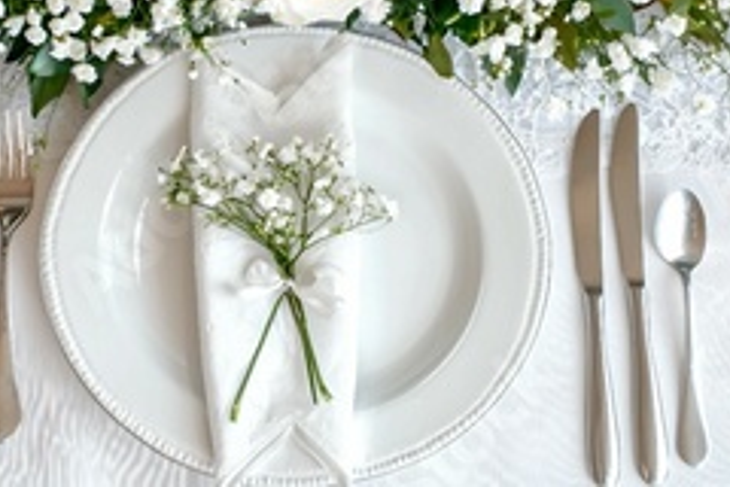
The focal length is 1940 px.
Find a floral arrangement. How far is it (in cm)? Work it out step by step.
Pixel: (278, 220)
Edges: (253, 141), (330, 397)
Size in pixels = √((330 - 253)² + (397 - 141)²) = 267 px
Real size ≈ 15.0 cm
Distance from the camera = focal length × real size / size in pixels = 1940 × 15.0 / 267 = 109.0 cm
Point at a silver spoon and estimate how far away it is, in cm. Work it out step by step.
Pixel: (685, 257)
Edges: (679, 193), (691, 464)
Size in pixels = √((691 - 679)² + (464 - 193)²) = 271 px
Real size ≈ 16.0 cm
Distance from the camera = focal length × real size / size in pixels = 1940 × 16.0 / 271 = 114.5 cm
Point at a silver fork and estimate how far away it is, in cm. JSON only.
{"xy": [10, 220], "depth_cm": 113.6}
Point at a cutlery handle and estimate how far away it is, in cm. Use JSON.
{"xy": [1, 366], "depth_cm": 113.0}
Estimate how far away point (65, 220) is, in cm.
112.0
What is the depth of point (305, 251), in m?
1.099
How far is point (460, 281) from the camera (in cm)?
113.4
